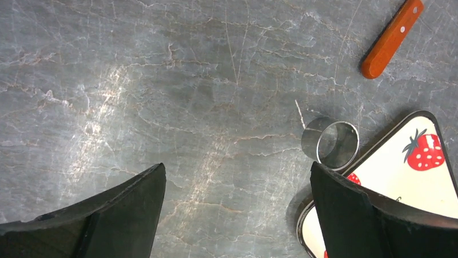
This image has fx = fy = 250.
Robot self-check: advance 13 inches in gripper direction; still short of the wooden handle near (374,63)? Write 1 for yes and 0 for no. 0
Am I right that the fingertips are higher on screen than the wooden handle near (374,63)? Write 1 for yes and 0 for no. 0
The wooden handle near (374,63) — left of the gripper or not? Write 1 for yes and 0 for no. 0
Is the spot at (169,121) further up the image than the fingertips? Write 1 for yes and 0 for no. 1
